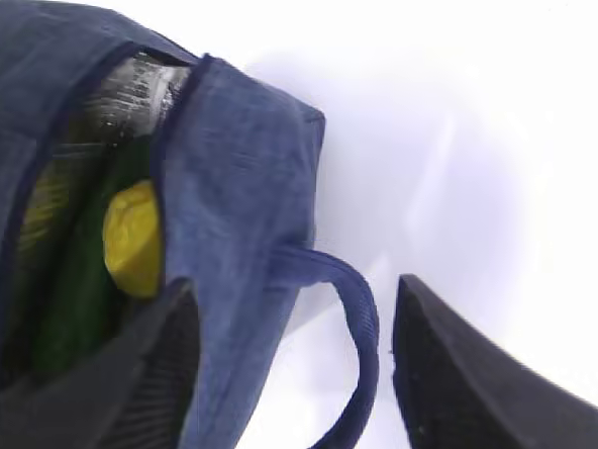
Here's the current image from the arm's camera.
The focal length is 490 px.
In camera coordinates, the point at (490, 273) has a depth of 31.7 cm.
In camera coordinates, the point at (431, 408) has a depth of 9.5 cm.
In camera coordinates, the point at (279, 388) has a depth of 36.6 cm.
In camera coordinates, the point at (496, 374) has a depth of 7.9 cm.
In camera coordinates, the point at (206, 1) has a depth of 40.0 cm.
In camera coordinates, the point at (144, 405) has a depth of 8.5 cm.
